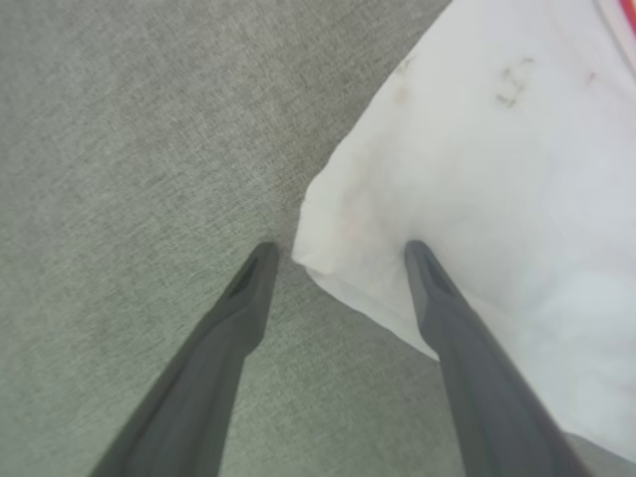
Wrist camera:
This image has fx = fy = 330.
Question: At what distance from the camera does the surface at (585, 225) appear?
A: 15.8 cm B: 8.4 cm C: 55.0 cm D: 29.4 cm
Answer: B: 8.4 cm

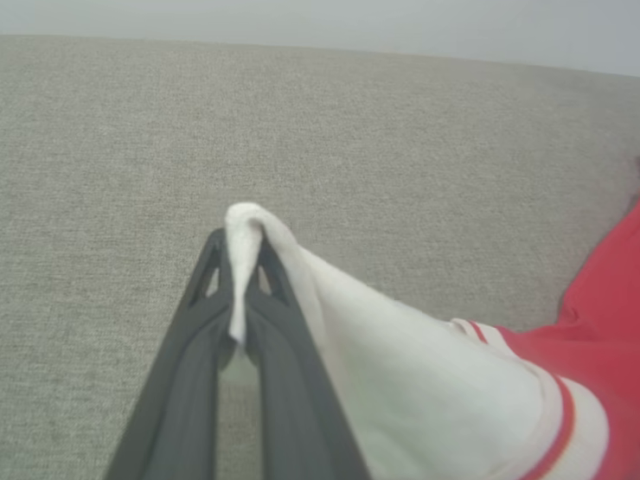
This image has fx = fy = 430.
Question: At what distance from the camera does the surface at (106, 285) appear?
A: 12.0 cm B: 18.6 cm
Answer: B: 18.6 cm

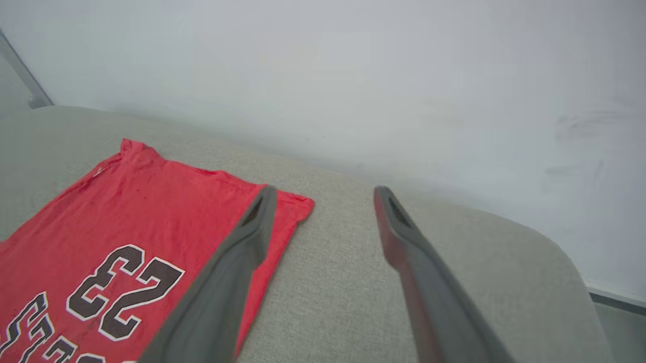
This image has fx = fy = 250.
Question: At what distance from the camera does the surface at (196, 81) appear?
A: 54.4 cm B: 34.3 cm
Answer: A: 54.4 cm

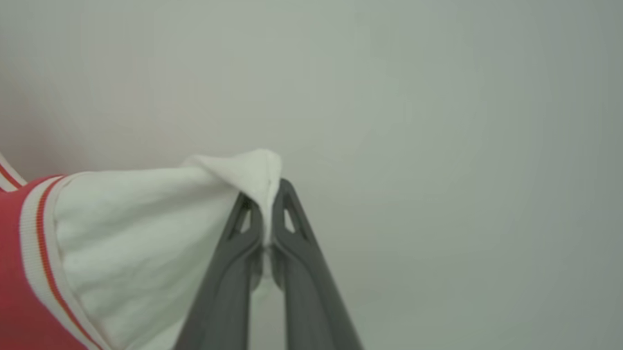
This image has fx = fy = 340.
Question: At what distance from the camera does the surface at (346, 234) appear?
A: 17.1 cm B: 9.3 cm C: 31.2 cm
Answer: C: 31.2 cm

